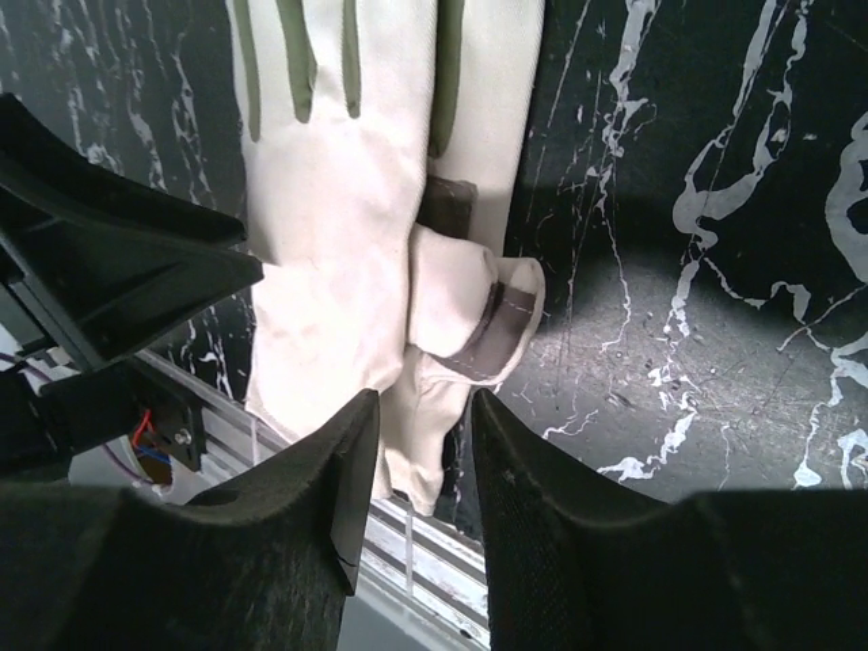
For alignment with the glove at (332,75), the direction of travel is left.
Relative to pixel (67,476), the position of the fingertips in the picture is higher.
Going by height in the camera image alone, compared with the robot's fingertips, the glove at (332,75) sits higher.
